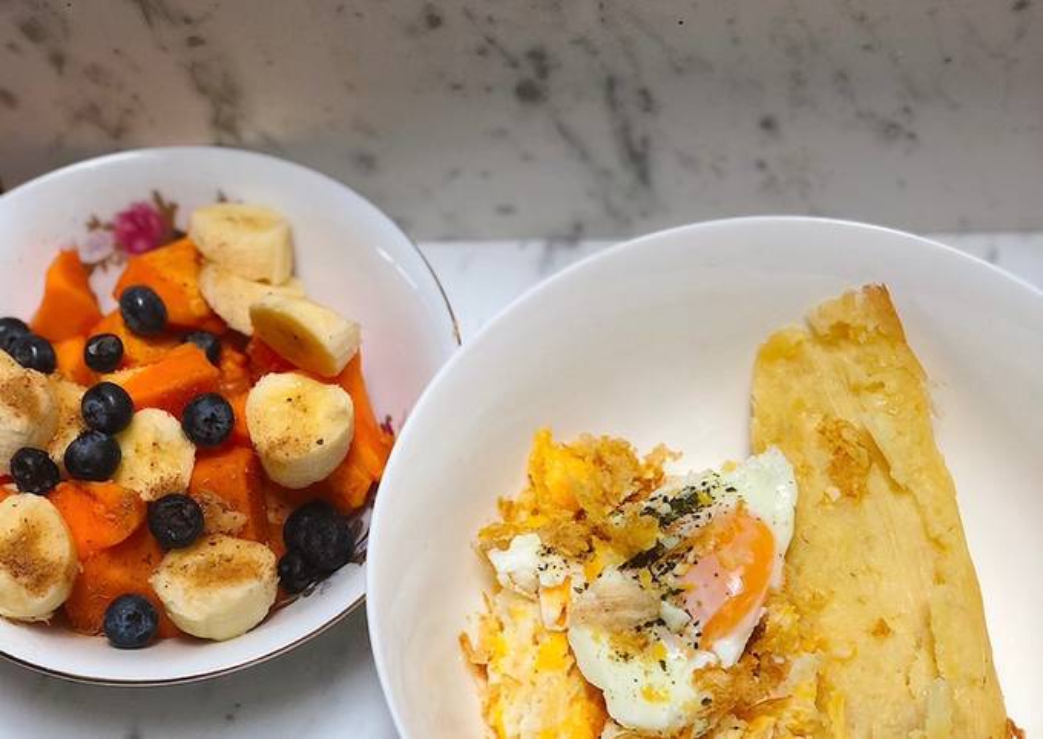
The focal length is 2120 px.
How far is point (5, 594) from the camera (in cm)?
49.6
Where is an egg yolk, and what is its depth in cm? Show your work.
Position in the image: (729, 574)
Opposite edges: (701, 647), (749, 514)
Apparent size = sqrt((749 - 701)^2 + (647 - 514)^2) = 141 px
True size: about 3.3 cm
Distance = focal length * true size / apparent size = 2120 * 3.3 / 141 = 49.6 cm
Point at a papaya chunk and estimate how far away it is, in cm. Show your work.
Position in the image: (361, 448)
Opposite edges: (350, 511), (361, 354)
Apparent size = sqrt((361 - 350)^2 + (511 - 354)^2) = 157 px
True size: about 3.9 cm
Distance = focal length * true size / apparent size = 2120 * 3.9 / 157 = 52.7 cm
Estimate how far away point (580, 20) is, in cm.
51.9
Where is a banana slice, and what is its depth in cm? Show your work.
Position in the image: (217, 586)
Opposite edges: (157, 594), (278, 577)
Apparent size = sqrt((278 - 157)^2 + (594 - 577)^2) = 122 px
True size: about 2.9 cm
Distance = focal length * true size / apparent size = 2120 * 2.9 / 122 = 50.4 cm
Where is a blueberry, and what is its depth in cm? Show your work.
Position in the image: (319, 535)
Opposite edges: (293, 512), (350, 560)
Apparent size = sqrt((350 - 293)^2 + (560 - 512)^2) = 75 px
True size: about 1.8 cm
Distance = focal length * true size / apparent size = 2120 * 1.8 / 75 = 50.9 cm
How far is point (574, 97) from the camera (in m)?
0.541
